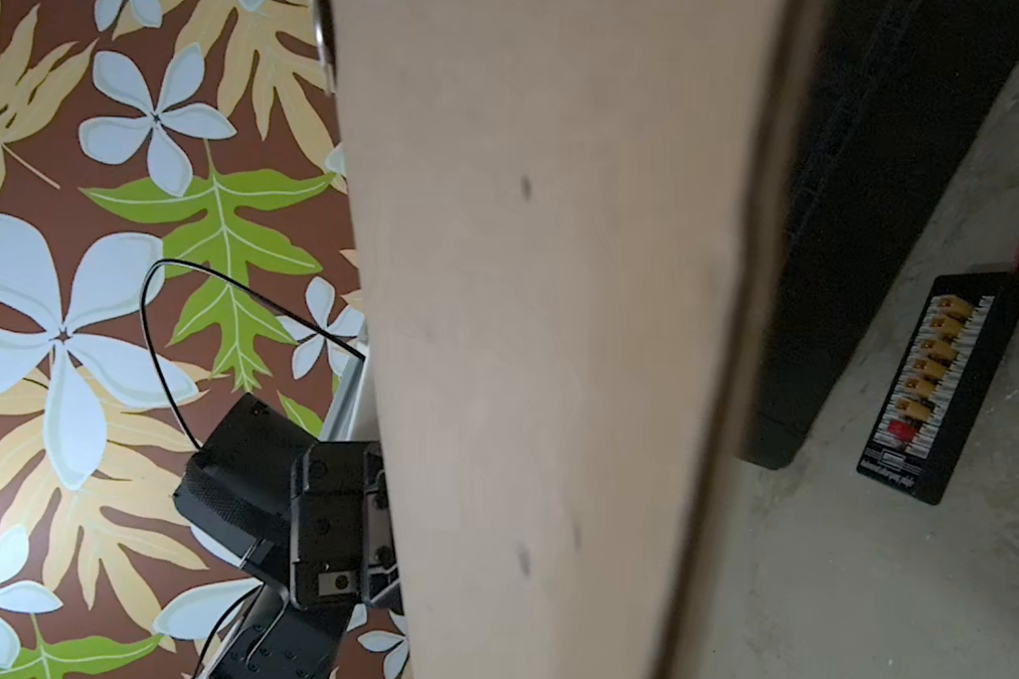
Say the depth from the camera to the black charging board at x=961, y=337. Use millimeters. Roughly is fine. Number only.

441

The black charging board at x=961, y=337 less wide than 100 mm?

yes

